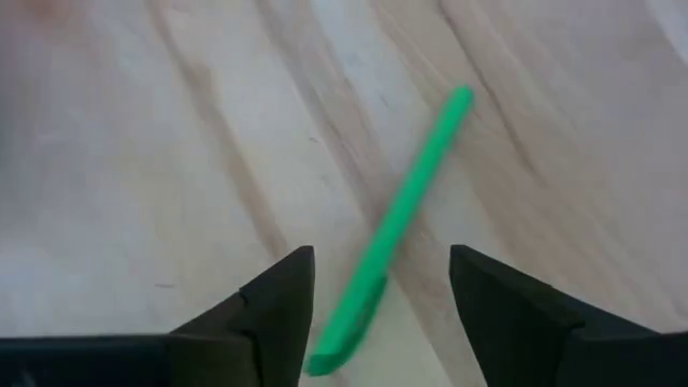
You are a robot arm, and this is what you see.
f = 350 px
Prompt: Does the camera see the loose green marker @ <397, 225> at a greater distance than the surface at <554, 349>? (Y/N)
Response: Y

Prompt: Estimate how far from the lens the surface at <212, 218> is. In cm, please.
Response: 17.7cm.

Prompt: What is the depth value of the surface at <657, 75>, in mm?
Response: That's 143mm.

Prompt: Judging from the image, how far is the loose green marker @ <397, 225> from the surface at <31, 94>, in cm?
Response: Just about 22.4cm.

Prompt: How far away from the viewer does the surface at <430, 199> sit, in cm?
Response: The depth is 15.8cm.

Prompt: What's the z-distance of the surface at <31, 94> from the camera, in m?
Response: About 0.202m.

